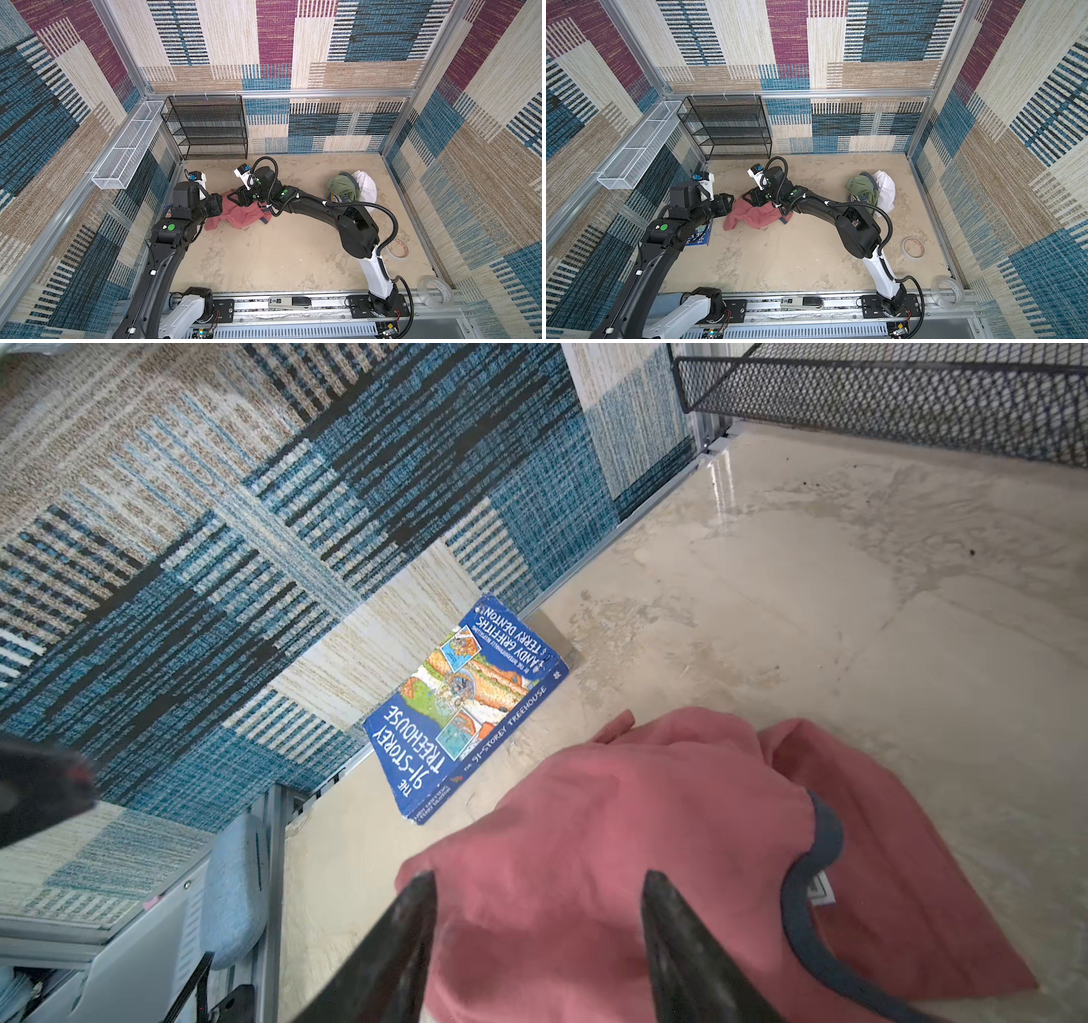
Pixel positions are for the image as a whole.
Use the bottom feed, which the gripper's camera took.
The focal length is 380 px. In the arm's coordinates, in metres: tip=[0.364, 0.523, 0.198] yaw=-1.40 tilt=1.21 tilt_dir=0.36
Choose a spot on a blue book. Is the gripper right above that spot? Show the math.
Blue book: pixel (465, 707)
Going straight down, the gripper lands at: (638, 948)
Error right in the picture ≈ -0.149 m
Error up in the picture ≈ 0.199 m
Picture right, in the arm's axes = (cos(yaw), sin(yaw)) = (cos(-1.40), sin(-1.40)) = (0.170, -0.985)
Picture up, in the arm's axes = (-sin(yaw), cos(yaw)) = (0.985, 0.170)
Move = error right × picture right + error up × picture up = -0.149 × (0.170, -0.985) + 0.199 × (0.985, 0.170) = (0.171, 0.181) m
New position = tip + move = (0.364, 0.523) + (0.171, 0.181) = (0.535, 0.704) m
Distance to move = √(0.171² + 0.181²) = 0.249 m
Lined up (within 0.02 m)? 0.249 ≥ 0.02, so no
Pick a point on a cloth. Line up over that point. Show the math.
Cloth: pixel (648, 814)
Going straight down, the gripper lands at: (638, 948)
Error right in the picture ≈ 0.015 m
Error up in the picture ≈ 0.048 m
Picture right, in the arm's axes = (cos(yaw), sin(yaw)) = (cos(-1.40), sin(-1.40)) = (0.170, -0.985)
Picture up, in the arm's axes = (-sin(yaw), cos(yaw)) = (0.985, 0.170)
Move = error right × picture right + error up × picture up = 0.015 × (0.170, -0.985) + 0.048 × (0.985, 0.170) = (0.050, -0.007) m
New position = tip + move = (0.364, 0.523) + (0.050, -0.007) = (0.414, 0.516) m
Distance to move = √(0.050² + (-0.007)²) = 0.050 m
Lined up to begin with (within 0.02 m)? 0.050 ≥ 0.02, so no
